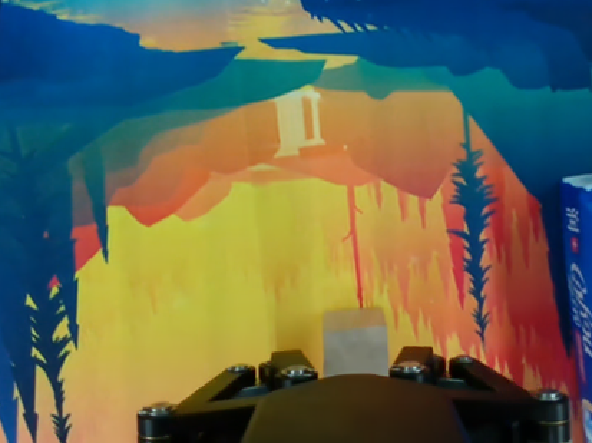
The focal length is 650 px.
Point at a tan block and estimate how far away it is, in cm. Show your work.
Location: (354, 327)
Opposite edges: (324, 343), (387, 341)
Span in the image = sqrt((387 - 324)**2 + (343 - 341)**2) = 63 px
True span ~ 2.8 cm
Distance = focal length * true span / span in the image = 650 * 2.8 / 63 = 28.9 cm
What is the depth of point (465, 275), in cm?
31.3
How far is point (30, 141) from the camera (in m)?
0.295
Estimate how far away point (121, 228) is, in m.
0.301
